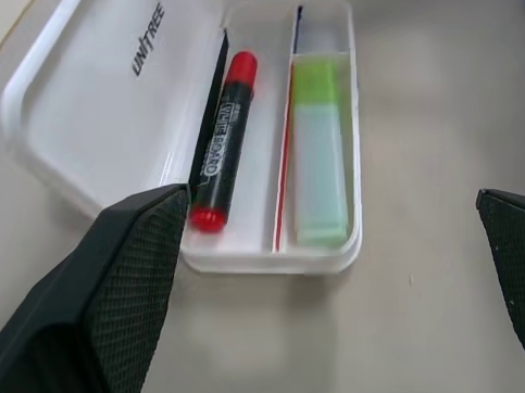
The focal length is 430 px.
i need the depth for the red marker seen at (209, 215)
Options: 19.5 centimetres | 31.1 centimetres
19.5 centimetres
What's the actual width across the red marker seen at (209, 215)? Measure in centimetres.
1.6 centimetres
